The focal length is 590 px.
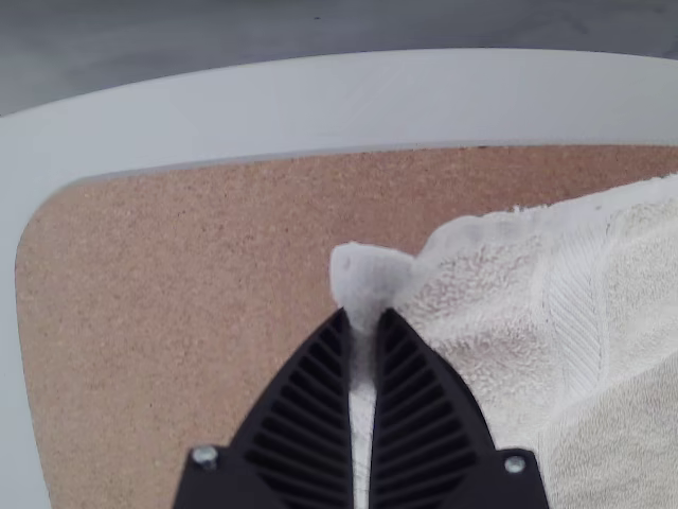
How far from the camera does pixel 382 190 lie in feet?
0.786

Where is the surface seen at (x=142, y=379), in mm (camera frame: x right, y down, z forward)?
(-95, 48, 228)

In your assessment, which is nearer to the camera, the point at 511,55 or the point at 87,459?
the point at 87,459

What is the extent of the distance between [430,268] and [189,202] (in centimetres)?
12.9

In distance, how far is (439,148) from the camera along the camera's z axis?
0.242 m

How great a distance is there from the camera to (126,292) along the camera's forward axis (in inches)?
9.08

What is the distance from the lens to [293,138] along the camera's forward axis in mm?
241

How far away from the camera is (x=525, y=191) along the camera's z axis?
243 mm

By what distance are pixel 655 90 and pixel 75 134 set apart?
28.7 cm

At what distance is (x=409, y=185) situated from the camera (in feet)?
0.788

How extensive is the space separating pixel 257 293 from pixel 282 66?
0.328 feet

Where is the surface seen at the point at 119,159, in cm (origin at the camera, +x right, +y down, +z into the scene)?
(-11.0, -4.7, 23.6)

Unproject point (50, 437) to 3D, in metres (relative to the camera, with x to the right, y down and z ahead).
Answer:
(-0.147, 0.081, 0.224)

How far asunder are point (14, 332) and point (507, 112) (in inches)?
9.90

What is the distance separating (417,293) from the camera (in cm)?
14.7

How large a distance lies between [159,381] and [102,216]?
76 mm

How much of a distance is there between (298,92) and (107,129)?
9.0 cm

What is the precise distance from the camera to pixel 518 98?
0.815 ft

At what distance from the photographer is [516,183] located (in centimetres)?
24.3

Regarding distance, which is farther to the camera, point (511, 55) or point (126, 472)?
point (511, 55)

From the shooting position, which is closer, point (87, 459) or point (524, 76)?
point (87, 459)
